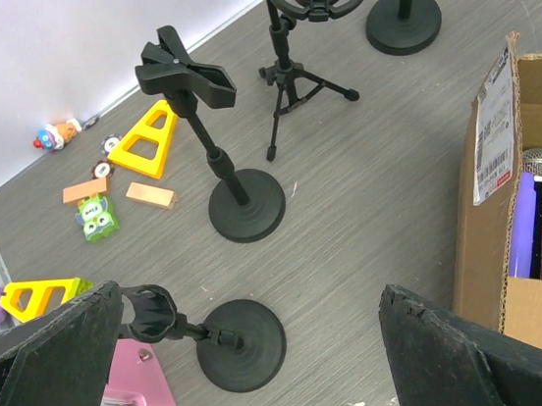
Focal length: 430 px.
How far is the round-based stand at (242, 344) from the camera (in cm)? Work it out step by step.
Real size ~ 11.2 cm
Endpoints: (230, 390), (254, 301)
Apparent size = sqrt((254 - 230)**2 + (390 - 301)**2) = 92 px
Distance from the camera = focal length * real size / apparent size = 430 * 11.2 / 92 = 52.3 cm
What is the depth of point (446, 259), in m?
0.525
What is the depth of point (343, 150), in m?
0.604
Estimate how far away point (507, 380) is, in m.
0.075
